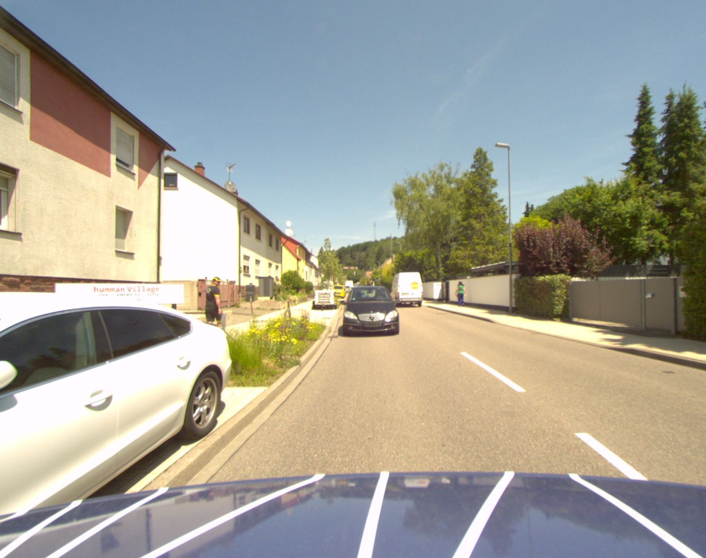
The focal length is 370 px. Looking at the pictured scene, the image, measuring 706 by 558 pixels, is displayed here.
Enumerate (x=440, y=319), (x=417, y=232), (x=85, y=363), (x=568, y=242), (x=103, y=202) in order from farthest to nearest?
(x=417, y=232) > (x=440, y=319) > (x=568, y=242) > (x=103, y=202) > (x=85, y=363)

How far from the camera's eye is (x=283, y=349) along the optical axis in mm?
7384

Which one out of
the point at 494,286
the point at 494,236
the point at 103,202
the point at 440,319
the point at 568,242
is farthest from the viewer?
the point at 494,236

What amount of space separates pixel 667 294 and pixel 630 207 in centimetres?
931

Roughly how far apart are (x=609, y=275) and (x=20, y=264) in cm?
2182

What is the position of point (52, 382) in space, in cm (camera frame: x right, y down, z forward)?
(-176, 62, 235)

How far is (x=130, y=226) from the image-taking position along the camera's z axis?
13.4m

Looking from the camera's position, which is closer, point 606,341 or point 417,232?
point 606,341

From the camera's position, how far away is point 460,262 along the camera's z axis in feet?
88.6

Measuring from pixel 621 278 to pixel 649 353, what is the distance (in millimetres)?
12242

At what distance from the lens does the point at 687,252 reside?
783 centimetres

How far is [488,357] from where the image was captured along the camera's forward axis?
8146 mm

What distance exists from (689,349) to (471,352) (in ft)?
15.4

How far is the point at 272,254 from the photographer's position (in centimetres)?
3593

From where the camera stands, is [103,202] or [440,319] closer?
[103,202]

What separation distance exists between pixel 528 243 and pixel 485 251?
10514mm

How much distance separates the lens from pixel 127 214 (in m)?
13.4

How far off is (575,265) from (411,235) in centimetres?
2320

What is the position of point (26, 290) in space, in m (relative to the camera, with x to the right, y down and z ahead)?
(-7.51, 0.28, 9.34)

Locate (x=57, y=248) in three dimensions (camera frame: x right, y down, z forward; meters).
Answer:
(-7.47, -0.78, 10.25)

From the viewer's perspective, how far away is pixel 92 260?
454 inches

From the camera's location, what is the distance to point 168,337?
350 cm

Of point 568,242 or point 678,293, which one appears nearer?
point 678,293
